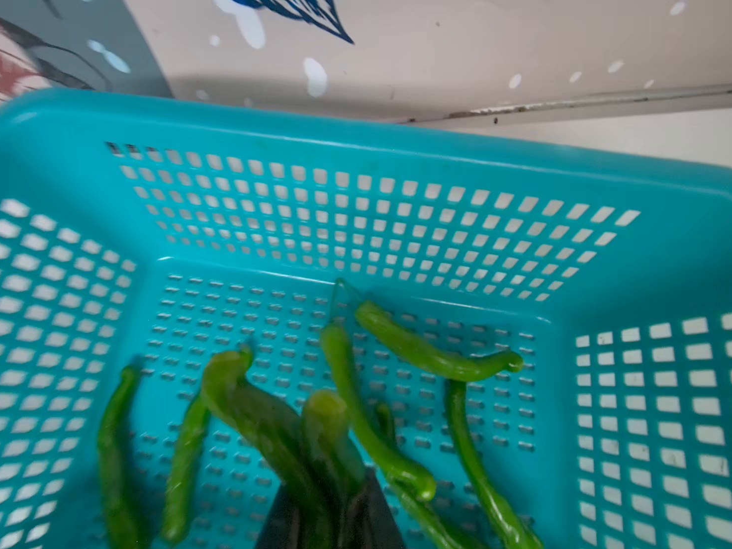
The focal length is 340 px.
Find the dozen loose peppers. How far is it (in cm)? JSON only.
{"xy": [437, 355], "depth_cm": 19.8}
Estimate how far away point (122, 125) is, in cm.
15.6
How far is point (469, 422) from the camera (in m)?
0.205
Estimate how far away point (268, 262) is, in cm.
22.9
